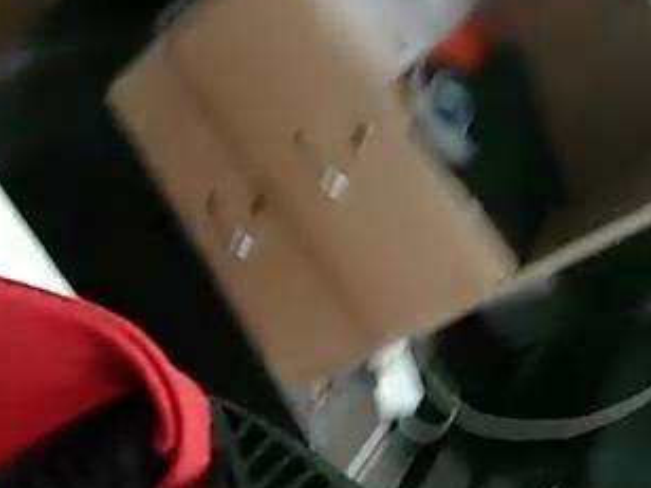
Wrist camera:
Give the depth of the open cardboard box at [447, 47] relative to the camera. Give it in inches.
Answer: about 59.2 inches
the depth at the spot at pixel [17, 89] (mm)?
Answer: about 1774 millimetres
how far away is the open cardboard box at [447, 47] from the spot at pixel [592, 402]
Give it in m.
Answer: about 0.656 metres
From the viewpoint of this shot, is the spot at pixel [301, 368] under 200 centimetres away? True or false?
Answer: true
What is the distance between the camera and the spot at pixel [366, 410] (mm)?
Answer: about 1741 millimetres
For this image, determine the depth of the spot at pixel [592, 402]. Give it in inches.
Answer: about 65.9 inches
